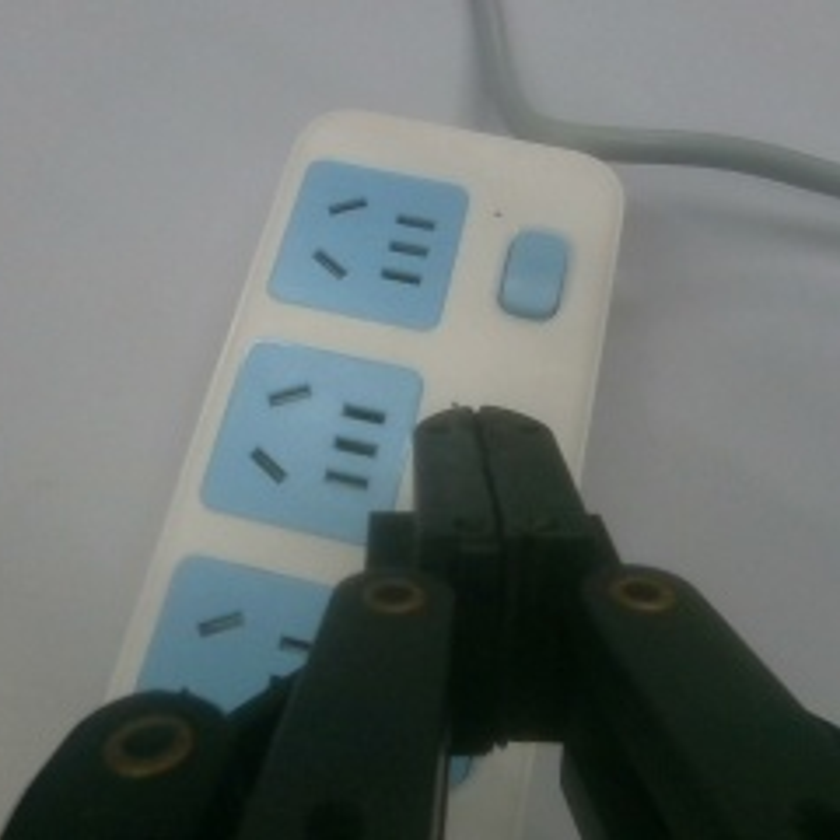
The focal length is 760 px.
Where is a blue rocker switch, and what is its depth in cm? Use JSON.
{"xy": [526, 274], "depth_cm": 15.1}
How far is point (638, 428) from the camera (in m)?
0.17
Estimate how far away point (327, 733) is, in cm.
5.5
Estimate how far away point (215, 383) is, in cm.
14.4
